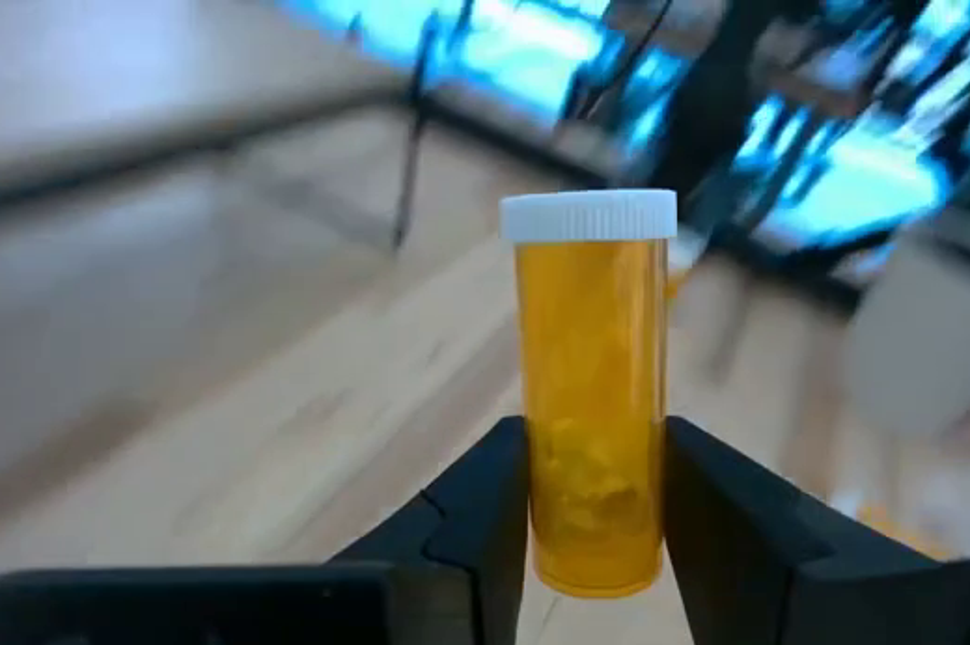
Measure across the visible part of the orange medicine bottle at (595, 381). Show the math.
Real size ≈ 6.3 cm
Edges: (587, 193), (605, 595)
Size in the image = √((605 - 587)² + (595 - 193)²) = 402 px
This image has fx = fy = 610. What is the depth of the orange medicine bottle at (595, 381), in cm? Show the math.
Depth = focal length × real size / size in the image = 610 × 6.3 / 402 = 9.6 cm
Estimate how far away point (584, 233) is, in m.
0.089
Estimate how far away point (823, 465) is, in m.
0.429
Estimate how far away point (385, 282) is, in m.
0.459
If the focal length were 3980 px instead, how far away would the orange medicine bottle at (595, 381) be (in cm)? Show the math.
Depth = focal length × real size / size in the image = 3980 × 6.3 / 402 = 62.4 cm
